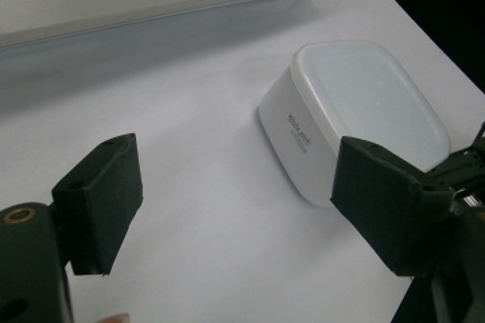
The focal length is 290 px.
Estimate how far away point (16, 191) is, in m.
0.149
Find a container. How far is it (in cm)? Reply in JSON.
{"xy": [352, 113], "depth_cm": 19.1}
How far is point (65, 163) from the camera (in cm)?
16.5
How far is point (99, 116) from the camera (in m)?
0.186
